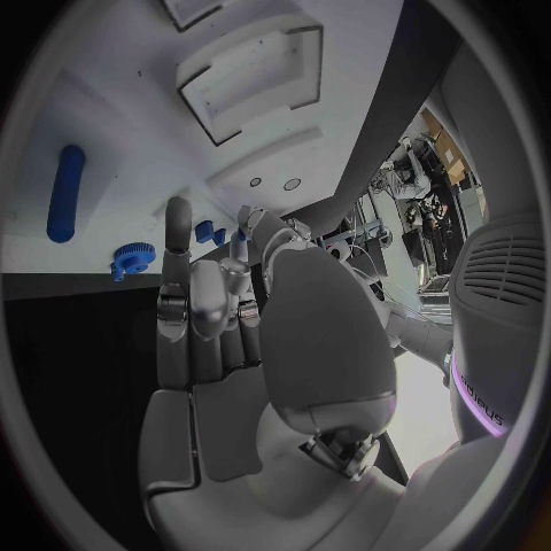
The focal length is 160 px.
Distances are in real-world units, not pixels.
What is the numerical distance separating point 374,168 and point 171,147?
11.40 inches

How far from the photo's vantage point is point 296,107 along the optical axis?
0.068 m

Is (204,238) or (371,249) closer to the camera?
(204,238)

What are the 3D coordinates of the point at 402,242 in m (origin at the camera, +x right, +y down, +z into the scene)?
(2.747, -0.543, 2.533)

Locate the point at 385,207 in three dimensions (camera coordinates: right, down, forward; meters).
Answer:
(2.397, -1.150, 2.625)

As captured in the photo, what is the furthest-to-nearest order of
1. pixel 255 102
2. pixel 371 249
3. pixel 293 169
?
pixel 371 249 > pixel 293 169 > pixel 255 102

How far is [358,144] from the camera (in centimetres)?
14.2

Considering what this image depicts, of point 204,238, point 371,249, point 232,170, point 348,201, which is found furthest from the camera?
point 371,249

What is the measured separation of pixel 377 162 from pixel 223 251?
33.8 cm

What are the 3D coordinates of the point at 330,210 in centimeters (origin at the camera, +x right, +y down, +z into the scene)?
(14.4, -12.8, 35.3)

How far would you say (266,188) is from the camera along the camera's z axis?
0.165 meters

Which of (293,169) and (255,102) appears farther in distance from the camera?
(293,169)

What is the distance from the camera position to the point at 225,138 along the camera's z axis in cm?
7.5

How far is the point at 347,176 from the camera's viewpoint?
213 millimetres

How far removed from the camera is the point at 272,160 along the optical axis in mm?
124

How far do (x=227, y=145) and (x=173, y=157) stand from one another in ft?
0.138

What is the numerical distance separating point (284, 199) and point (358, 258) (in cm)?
145.2

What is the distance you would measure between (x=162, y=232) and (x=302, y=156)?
0.180 meters

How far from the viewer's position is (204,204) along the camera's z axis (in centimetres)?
15.0

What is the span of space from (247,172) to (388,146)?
0.674 ft

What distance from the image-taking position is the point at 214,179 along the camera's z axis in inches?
4.96

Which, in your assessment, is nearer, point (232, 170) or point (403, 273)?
point (232, 170)

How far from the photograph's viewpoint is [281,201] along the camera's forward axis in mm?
211
